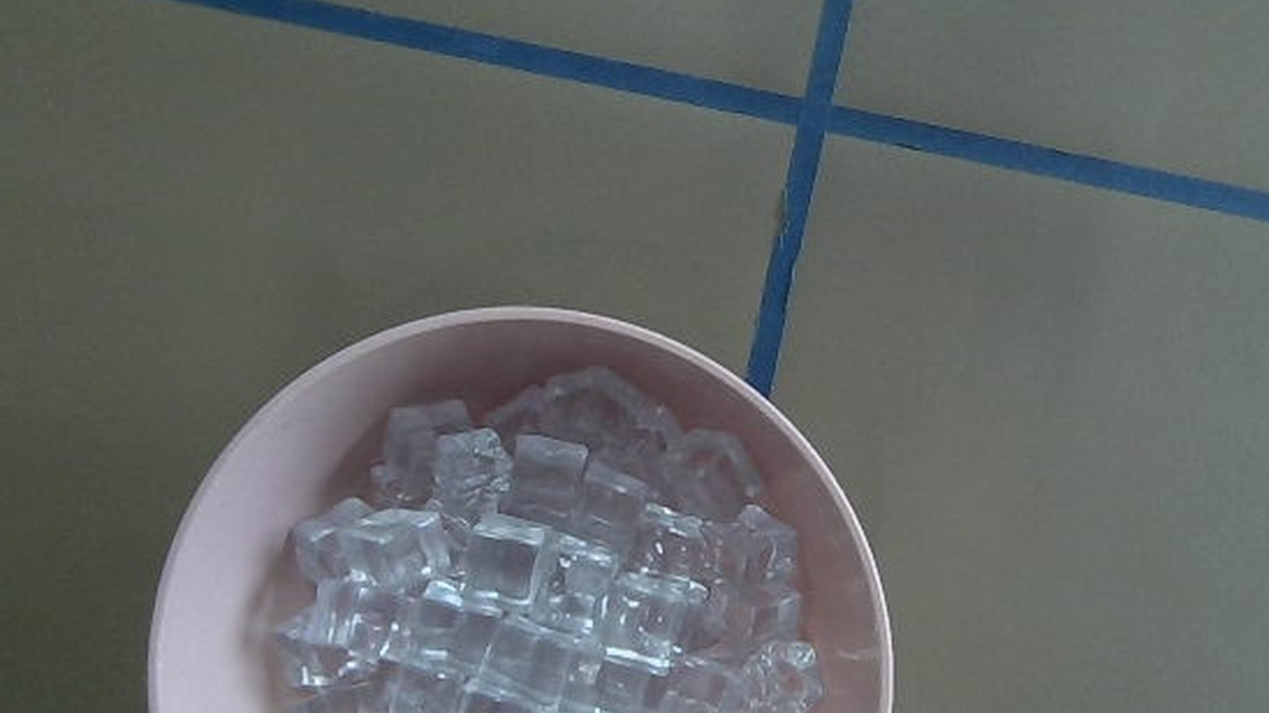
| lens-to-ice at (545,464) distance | 0.338 m |
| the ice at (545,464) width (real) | 0.020 m |
